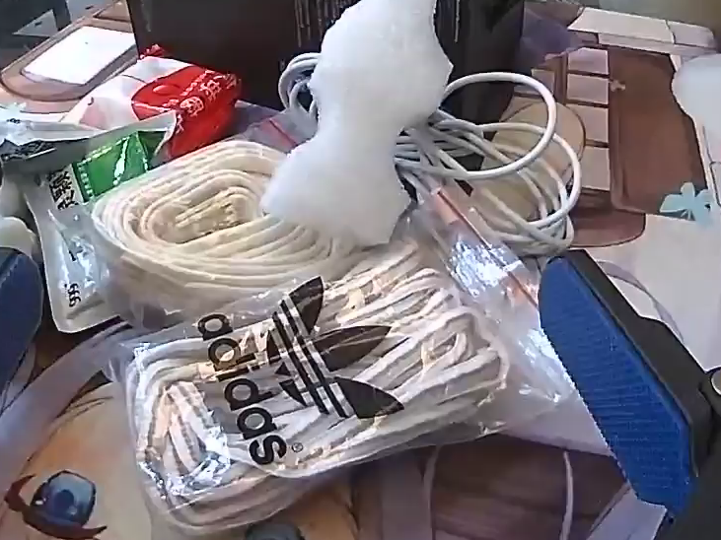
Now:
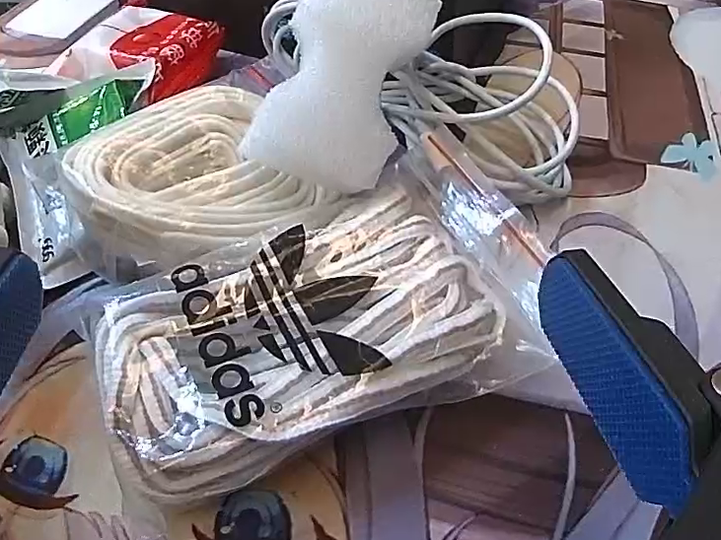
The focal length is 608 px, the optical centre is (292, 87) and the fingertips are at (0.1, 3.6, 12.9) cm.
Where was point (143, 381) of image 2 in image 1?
[172, 423]
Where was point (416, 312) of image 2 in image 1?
[426, 360]
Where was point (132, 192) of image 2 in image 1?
[159, 244]
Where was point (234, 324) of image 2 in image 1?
[257, 370]
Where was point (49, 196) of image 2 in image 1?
[76, 244]
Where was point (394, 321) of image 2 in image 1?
[405, 368]
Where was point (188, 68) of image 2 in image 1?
[208, 120]
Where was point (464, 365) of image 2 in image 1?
[471, 408]
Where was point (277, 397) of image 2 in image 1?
[298, 438]
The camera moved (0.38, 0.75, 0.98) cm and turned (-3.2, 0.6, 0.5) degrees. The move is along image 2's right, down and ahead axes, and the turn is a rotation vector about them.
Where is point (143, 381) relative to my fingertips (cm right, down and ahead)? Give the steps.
Match in image 1: (172, 423)
Lens distortion: significant, but it mostly cancels in the depth
Corrected for the turn = (172, 423) rotated by (3.2, -0.6, -0.5) degrees = (172, 382)
Parallax in x = 172 - 143 = 29 px
Pixels from centre = 172 - 292 = -120 px
Depth = (focal length · move right - pixels from centre · move ahead) / parallax = (608 · 0.38 - (-120) · 0.98) / 29 = (231.04 - (-117.6)) / 29 = 348.64 / 29 = 12.0 cm
Right of the camera ≈ -3.3 cm
Down from the camera ≈ 6.5 cm
Offset = (right, down, depth) - fingertips = (-3.3, 6.5, 12.0) - (0.1, 3.6, 12.9) = (-3.4, 2.9, -0.9) cm
Between the fingers? no
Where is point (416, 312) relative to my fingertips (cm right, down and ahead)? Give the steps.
Match in image 1: (426, 360)
Lens distortion: too large to triangulate
Depth by eye ≈ 12.9 cm
Right of the camera ≈ 2.8 cm
Down from the camera ≈ 5.1 cm
Offset = (right, down, depth) - fingertips = (2.8, 5.1, 12.9) - (0.1, 3.6, 12.9) = (2.7, 1.5, 0.0) cm
Between the fingers? maybe
